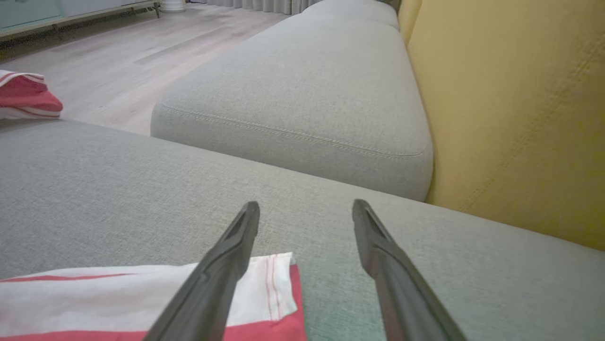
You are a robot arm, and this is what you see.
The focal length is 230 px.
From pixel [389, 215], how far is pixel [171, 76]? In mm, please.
1532
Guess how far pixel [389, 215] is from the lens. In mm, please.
235
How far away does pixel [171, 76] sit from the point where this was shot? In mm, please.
1323
